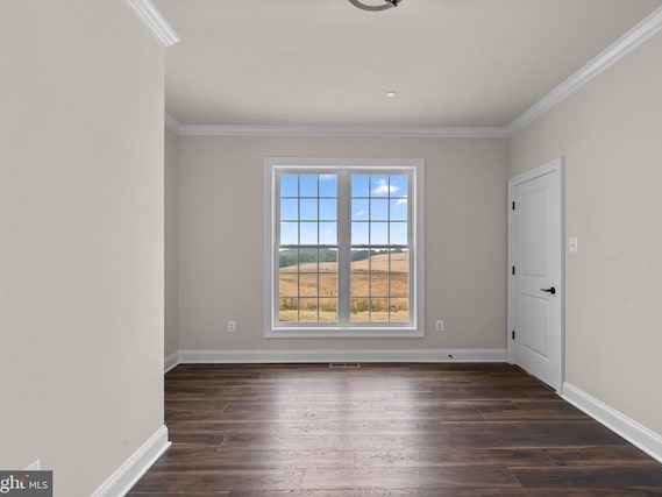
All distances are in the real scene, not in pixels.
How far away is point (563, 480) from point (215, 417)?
2.42m

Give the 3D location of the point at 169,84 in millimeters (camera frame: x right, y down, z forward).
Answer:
(-1401, -1423, 3860)

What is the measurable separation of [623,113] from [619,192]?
21.9 inches

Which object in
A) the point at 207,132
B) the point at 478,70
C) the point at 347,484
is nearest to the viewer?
the point at 347,484

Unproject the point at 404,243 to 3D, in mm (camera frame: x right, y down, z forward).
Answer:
(885, -56, 5264)

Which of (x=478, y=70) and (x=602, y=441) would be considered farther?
(x=478, y=70)

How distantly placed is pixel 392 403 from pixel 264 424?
3.57 feet

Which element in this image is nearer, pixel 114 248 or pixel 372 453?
pixel 114 248

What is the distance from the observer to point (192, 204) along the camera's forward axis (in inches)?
202

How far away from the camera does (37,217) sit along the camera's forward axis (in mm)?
1697

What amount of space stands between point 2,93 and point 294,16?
5.75 ft

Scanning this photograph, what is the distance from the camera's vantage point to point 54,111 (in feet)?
5.88

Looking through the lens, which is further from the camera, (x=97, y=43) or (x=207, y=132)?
(x=207, y=132)

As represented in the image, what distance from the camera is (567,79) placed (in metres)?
3.65

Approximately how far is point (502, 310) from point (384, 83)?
2976 millimetres

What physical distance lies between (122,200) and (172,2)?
1222mm

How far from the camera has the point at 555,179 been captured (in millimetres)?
3977

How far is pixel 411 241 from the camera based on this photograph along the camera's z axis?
17.2 feet

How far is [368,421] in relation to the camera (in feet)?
10.8

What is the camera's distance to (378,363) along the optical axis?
5028mm

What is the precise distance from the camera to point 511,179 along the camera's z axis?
4.99 meters

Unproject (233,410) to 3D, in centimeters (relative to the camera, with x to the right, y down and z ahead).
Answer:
(-79, 131, 358)

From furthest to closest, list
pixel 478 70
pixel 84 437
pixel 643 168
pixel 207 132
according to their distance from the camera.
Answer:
pixel 207 132 > pixel 478 70 > pixel 643 168 > pixel 84 437
